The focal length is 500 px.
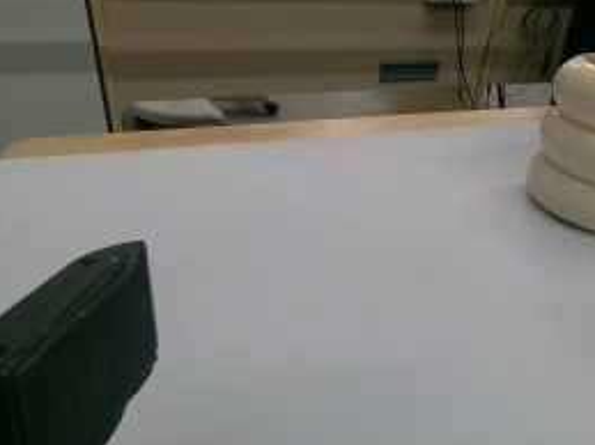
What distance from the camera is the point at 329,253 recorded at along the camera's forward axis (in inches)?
11.34

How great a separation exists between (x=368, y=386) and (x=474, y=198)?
19.5 centimetres

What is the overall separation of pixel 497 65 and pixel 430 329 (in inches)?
64.15

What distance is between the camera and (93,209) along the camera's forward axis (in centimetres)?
32.3

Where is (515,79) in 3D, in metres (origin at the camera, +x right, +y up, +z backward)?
(0.758, 0.498, -1.680)

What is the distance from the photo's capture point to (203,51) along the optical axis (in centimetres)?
137.2

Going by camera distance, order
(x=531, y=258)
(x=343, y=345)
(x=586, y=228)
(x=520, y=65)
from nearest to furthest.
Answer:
(x=343, y=345)
(x=531, y=258)
(x=586, y=228)
(x=520, y=65)

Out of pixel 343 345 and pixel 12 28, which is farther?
pixel 12 28

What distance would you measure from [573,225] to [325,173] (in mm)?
178

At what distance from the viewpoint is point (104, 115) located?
1355mm

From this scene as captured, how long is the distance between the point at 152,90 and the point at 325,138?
3.564 ft

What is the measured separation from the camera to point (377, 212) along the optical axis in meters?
0.329

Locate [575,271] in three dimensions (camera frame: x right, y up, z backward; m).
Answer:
(0.161, -0.029, -0.277)

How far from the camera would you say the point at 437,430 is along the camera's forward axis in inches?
7.36

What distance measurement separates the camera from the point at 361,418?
192 millimetres

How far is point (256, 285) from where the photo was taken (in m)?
0.261

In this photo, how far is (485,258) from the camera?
28.7cm

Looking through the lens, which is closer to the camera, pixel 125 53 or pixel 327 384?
pixel 327 384

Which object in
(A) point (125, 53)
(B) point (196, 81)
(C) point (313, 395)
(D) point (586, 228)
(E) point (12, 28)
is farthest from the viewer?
(B) point (196, 81)

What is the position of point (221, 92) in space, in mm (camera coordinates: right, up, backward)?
(-214, 372, -1455)

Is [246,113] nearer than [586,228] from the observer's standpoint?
No

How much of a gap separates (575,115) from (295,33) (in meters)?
1.221

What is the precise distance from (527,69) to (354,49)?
0.652 metres
